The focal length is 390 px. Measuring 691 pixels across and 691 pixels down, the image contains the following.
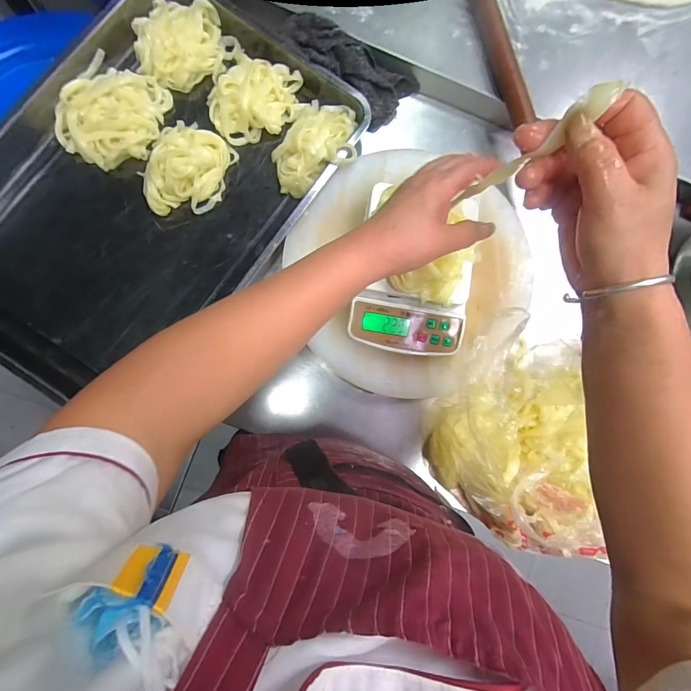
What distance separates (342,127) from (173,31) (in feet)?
0.896

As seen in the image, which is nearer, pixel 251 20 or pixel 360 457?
pixel 360 457

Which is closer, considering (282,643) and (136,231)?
(282,643)

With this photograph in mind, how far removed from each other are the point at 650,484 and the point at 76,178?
0.722 meters

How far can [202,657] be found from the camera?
5.76 inches

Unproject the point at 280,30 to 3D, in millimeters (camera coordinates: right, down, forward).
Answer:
(-94, -450, 561)

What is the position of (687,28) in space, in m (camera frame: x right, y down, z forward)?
(0.542, -0.502, 0.625)

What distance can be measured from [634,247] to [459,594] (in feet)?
0.729

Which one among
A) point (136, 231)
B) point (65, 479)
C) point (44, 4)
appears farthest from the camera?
point (44, 4)

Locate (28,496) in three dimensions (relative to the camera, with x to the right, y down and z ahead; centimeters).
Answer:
(-14.7, 7.0, 17.6)

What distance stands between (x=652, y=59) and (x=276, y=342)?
31.22 inches

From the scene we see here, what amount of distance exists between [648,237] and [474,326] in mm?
329

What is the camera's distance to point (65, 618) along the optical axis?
0.457 feet

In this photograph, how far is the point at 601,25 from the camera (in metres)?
0.620

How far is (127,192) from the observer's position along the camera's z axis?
1.842 ft

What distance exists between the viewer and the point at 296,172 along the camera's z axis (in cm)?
55.5

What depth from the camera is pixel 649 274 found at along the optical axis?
0.786ft

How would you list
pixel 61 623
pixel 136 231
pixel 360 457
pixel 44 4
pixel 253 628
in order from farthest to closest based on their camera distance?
1. pixel 44 4
2. pixel 136 231
3. pixel 360 457
4. pixel 253 628
5. pixel 61 623

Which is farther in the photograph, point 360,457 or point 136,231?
point 136,231

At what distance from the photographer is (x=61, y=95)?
0.525m

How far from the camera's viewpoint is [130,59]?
0.577 meters

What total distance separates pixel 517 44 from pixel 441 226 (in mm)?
505

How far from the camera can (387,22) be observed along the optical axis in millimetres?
586
